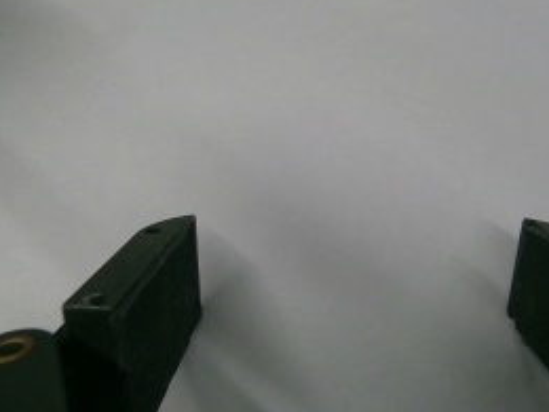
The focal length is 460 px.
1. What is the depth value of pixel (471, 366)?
About 94 millimeters.
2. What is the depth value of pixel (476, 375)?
About 93 millimeters.
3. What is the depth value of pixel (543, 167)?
About 105 millimeters.
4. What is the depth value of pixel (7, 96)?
About 144 millimeters.
